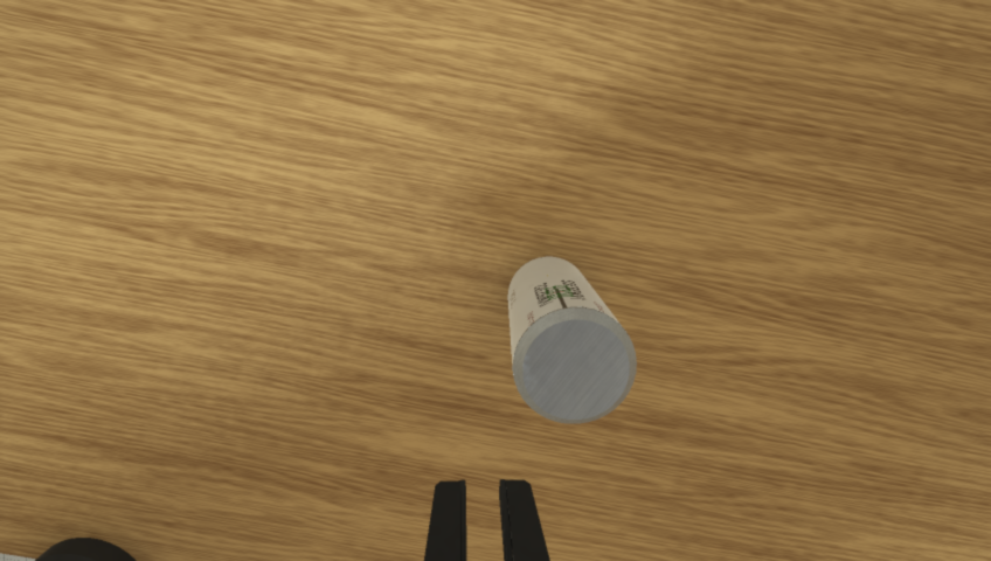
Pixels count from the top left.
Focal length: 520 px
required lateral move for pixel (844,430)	right
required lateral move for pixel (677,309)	right
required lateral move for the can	right
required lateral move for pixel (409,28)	left
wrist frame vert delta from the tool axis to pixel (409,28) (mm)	88 up
